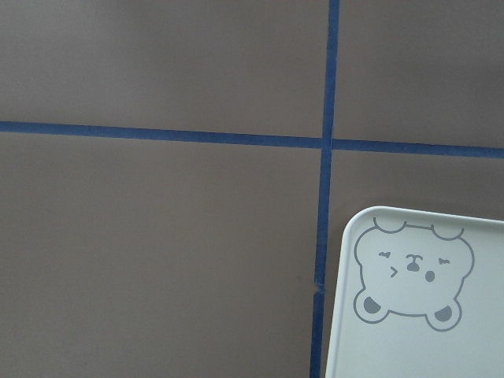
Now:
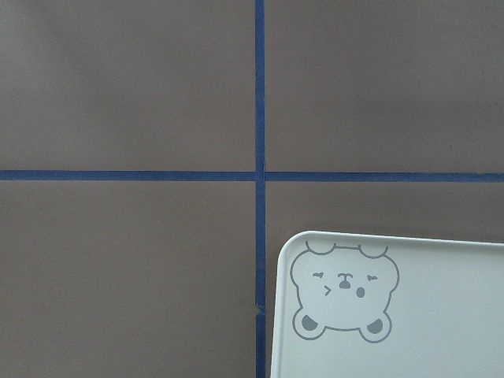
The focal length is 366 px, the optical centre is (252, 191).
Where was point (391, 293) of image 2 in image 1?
[464, 279]
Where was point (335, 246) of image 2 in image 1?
[405, 225]
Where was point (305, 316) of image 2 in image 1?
[368, 298]
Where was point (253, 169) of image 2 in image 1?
[320, 135]
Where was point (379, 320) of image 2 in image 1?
[448, 307]
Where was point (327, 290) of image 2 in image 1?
[394, 271]
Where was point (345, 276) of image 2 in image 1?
[414, 257]
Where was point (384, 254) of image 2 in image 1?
[459, 236]
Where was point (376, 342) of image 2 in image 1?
[443, 330]
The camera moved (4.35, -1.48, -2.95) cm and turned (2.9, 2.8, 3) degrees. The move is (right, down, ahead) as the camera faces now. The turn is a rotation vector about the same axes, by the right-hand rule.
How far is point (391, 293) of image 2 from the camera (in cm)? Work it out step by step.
Same point in image 1: (464, 279)
Lens distortion: small
With the camera's turn undone = (464, 279) rotated by (-2.9, -2.8, -3) degrees = (448, 286)
Disparity in x = 448 - 391 = 57 px
Pixels from centre = 448 - 252 = 196 px
Depth = (focal length * move right - pixels from centre * move ahead) / disparity = (366 * 4.35 - 196 * (-2.95)) / 57 = (1592.1 - (-578.2)) / 57 = 2170.3 / 57 = 38.1 cm
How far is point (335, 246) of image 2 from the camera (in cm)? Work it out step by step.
Same point in image 1: (405, 225)
Lens distortion: small
With the camera's turn undone = (405, 225) rotated by (-2.9, -2.8, -3) degrees = (387, 235)
Disparity in x = 387 - 335 = 52 px
Pixels from centre = 387 - 252 = 135 px
Depth = (focal length * move right - pixels from centre * move ahead) / disparity = (366 * 4.35 - 135 * (-2.95)) / 52 = (1592.1 - (-398.25)) / 52 = 1990.35 / 52 = 38.3 cm
